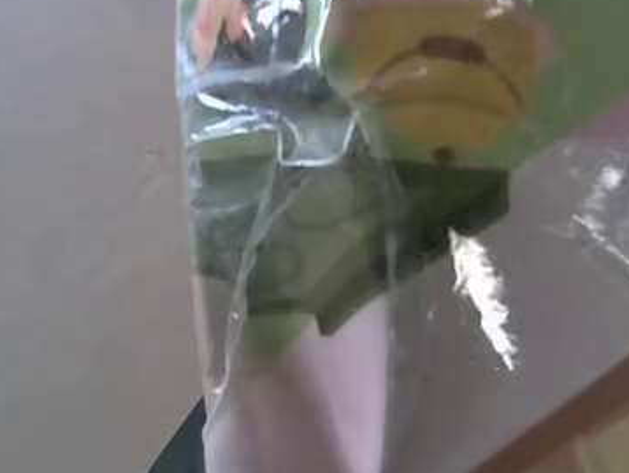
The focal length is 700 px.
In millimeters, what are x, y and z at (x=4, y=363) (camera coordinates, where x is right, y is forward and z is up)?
(-53, 120, -22)

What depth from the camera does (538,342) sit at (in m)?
0.057

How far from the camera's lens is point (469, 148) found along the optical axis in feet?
0.189

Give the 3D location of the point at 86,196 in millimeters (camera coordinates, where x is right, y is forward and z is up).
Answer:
(-42, 131, 7)

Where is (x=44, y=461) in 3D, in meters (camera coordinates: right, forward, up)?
(-0.044, 0.113, -0.037)

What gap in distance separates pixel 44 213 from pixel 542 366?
0.334ft

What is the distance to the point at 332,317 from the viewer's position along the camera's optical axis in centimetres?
5.8

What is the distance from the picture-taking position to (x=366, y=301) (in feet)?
0.187

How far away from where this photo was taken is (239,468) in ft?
0.190

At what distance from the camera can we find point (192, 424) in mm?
75

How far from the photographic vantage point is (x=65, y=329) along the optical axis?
122 mm

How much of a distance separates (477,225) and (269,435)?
0.97 inches

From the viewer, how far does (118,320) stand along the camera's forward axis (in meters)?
0.121

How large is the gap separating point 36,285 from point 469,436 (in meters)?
0.094

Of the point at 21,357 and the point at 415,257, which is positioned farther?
the point at 21,357

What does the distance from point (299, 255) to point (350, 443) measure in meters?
0.016

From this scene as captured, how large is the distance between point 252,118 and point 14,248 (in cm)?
8.3

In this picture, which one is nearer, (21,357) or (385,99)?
(385,99)

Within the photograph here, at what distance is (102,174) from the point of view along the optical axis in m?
0.132

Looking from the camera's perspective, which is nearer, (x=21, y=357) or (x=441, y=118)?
(x=441, y=118)
